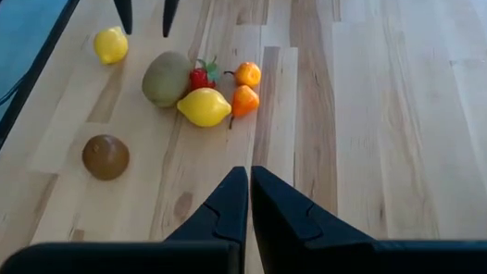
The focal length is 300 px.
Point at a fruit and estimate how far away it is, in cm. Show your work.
Pixel: (204, 106)
Edges: (191, 91), (218, 122)
Size in pixels = √((218 - 191)² + (122 - 91)²) = 41 px
Actual size ≈ 4.7 cm
Depth = focal length · actual size / size in pixels = 300 · 4.7 / 41 = 34.4 cm
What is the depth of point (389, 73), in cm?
35.6
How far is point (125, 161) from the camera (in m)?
0.332
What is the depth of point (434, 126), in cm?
31.7
